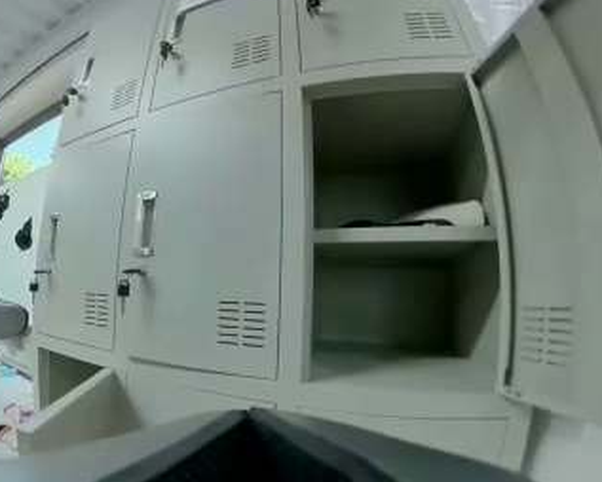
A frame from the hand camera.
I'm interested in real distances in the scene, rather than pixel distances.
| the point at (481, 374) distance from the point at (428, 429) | 14 cm |
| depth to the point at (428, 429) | 29 cm |
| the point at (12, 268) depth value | 152 cm |
